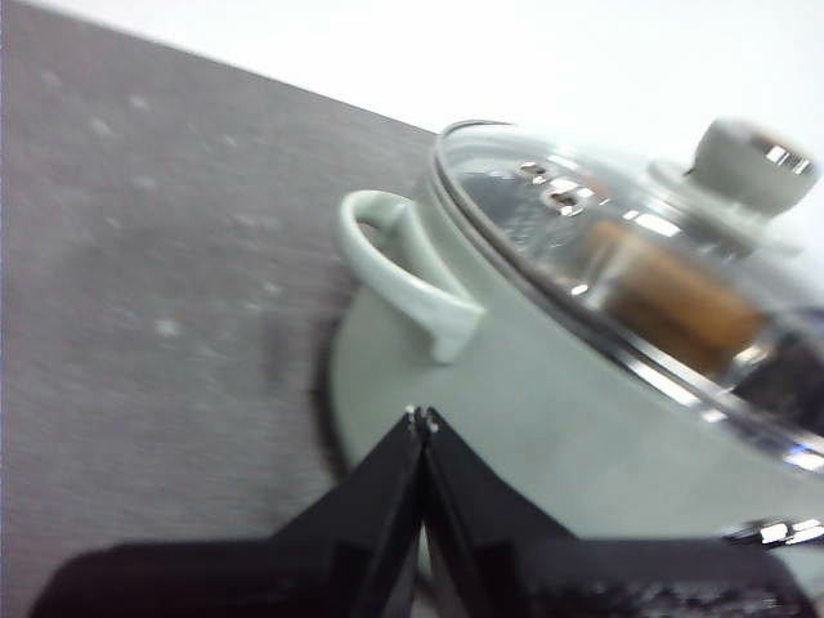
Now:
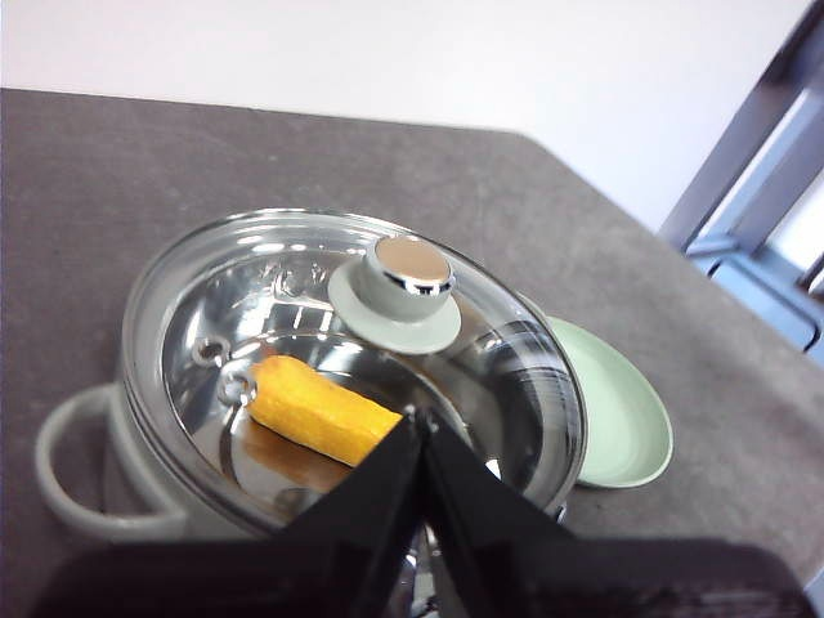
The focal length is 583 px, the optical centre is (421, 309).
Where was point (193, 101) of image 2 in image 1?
[429, 131]
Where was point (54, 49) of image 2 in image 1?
[333, 55]
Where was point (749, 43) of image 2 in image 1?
out of view
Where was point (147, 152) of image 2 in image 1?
[388, 150]
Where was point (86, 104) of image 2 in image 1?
[344, 108]
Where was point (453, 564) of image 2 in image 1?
on the gripper
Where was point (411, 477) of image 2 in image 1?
on the gripper
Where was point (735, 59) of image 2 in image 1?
out of view
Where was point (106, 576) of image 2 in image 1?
on the gripper
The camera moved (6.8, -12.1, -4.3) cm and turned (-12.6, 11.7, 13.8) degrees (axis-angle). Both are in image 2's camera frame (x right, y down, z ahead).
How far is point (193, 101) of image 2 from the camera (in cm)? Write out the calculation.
In image 1: (429, 131)
Lens distortion: small
Without the rotation = (429, 131) rotated by (12.6, -11.7, -13.8) degrees = (238, -9)
Parallax in y = -9 - 101 = -110 px
Pixels from centre = -9 - 309 = -318 px
Depth = (focal length * move down - pixels from centre * move ahead) / parallax = (583 * (-12.1) - (-318) * (-4.3)) / (-110) = (-7054.3 - 1367.4) / (-110) = -8421.7 / (-110) = 76.6 cm
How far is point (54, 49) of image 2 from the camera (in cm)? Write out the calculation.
In image 1: (333, 55)
Lens distortion: small
Without the rotation = (333, 55) rotated by (12.6, -11.7, -13.8) degrees = (95, -90)
Parallax in y = -90 - 49 = -139 px
Pixels from centre = -90 - 309 = -399 px
Depth = (focal length * move down - pixels from centre * move ahead) / parallax = (583 * (-12.1) - (-399) * (-4.3)) / (-139) = (-7054.3 - 1715.7) / (-139) = -8770 / (-139) = 63.1 cm
